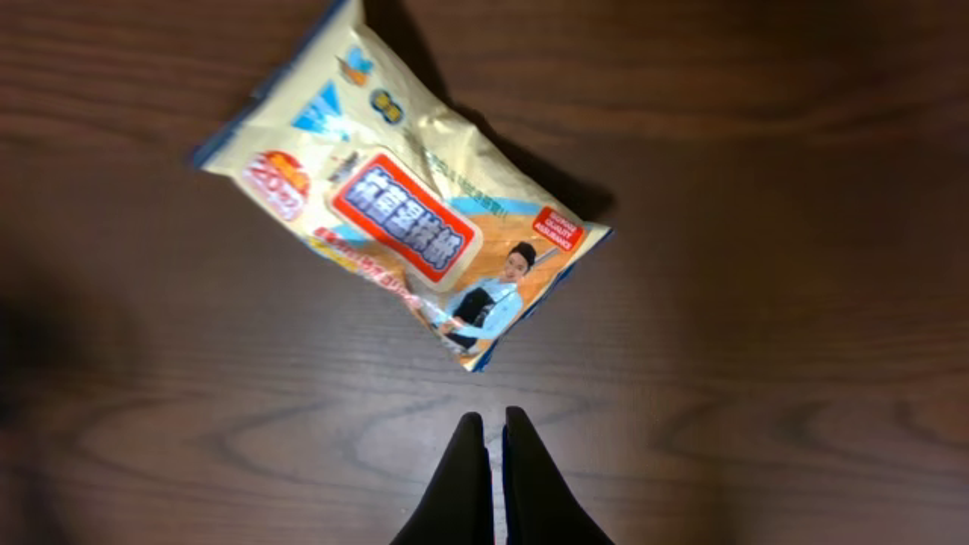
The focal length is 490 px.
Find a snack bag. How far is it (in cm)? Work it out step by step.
Pixel: (365, 165)
Endpoints: (337, 263), (467, 121)
Span in pixels = sqrt((467 - 337)^2 + (263 - 121)^2) = 193 px
Physical span ≈ 11.4 cm
Depth = focal length * physical span / span in pixels = 490 * 11.4 / 193 = 28.9 cm
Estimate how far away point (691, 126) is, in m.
0.311
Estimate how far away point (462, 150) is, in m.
0.287
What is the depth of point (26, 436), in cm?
36.7
